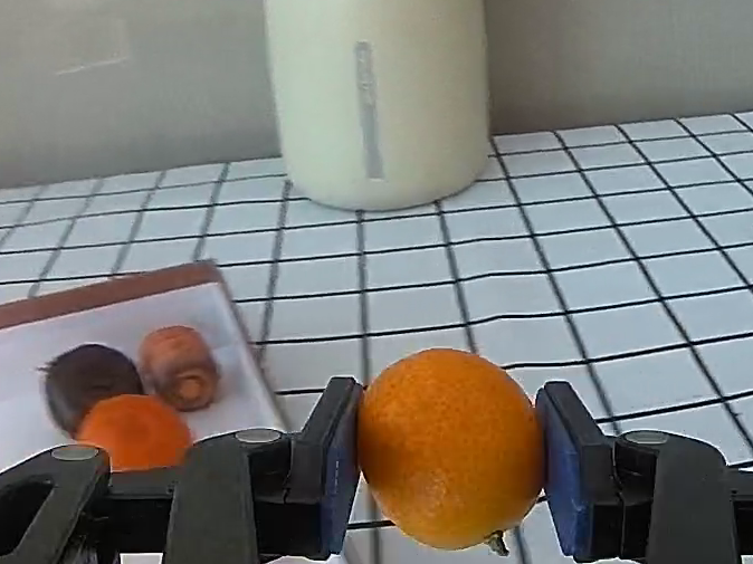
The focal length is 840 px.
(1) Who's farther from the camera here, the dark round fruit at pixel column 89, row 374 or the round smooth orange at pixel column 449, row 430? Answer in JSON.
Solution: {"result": "dark round fruit"}
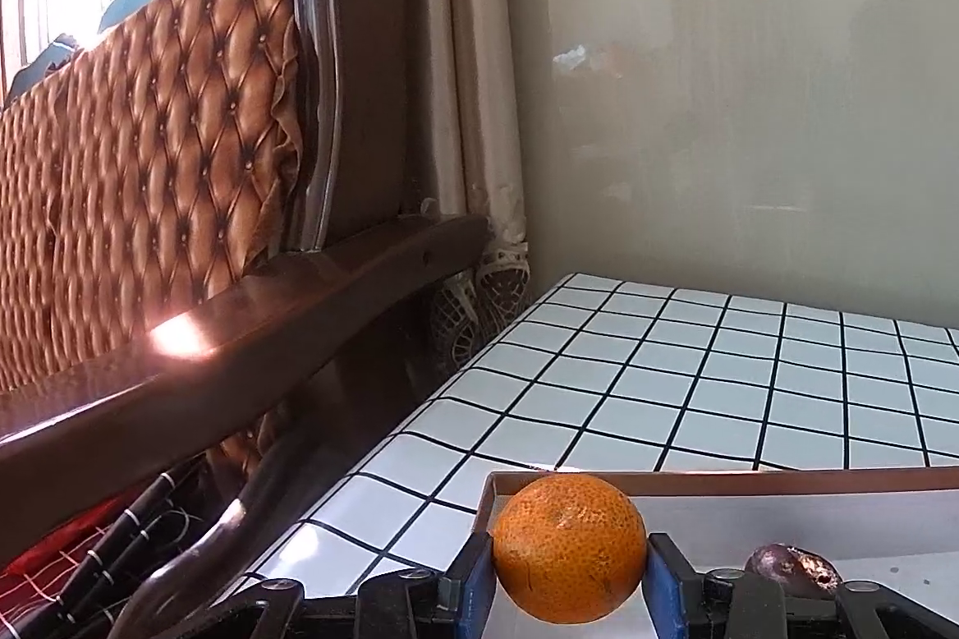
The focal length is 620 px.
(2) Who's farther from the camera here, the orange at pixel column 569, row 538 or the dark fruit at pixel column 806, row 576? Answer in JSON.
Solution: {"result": "dark fruit"}
